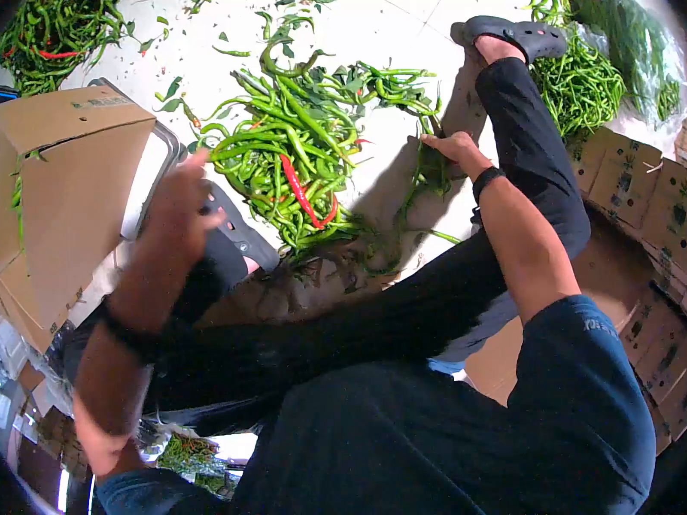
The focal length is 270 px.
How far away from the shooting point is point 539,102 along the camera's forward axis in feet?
1.033

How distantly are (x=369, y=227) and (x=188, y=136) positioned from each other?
493 millimetres

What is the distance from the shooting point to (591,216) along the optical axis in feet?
1.640

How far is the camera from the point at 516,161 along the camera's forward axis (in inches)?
14.15

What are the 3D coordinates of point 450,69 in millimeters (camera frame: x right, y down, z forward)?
(238, -415, 441)

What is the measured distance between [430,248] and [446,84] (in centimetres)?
42.1

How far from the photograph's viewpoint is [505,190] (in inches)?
12.01

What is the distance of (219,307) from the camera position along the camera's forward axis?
47.8 cm

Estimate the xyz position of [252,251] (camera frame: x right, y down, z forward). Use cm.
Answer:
(-19.9, -1.1, 55.5)

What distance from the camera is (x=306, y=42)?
0.404m

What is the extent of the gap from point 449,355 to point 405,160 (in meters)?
0.415

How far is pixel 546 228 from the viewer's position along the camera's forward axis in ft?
0.812

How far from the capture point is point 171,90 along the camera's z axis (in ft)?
1.340

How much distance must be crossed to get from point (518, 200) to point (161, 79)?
2.403ft

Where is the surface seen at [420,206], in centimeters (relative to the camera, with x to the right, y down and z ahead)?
(18.7, -12.4, 61.9)

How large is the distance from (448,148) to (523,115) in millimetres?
166

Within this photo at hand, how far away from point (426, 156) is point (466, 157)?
6.82 inches

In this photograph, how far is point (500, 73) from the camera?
1.198 ft
